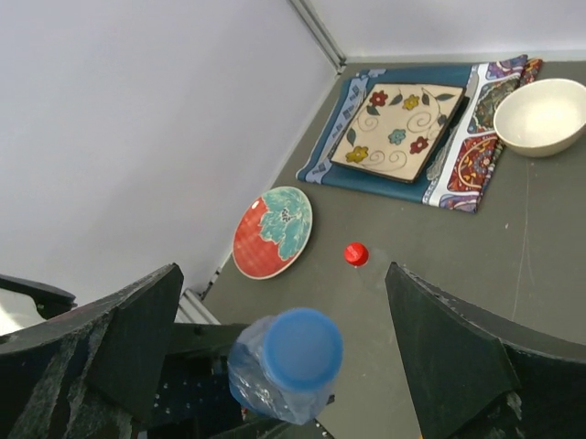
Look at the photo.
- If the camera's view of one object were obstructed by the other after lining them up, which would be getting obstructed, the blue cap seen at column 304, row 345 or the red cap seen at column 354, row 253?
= the red cap
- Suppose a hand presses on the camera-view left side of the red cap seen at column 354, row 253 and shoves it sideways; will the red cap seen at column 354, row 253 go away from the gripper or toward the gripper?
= away from the gripper
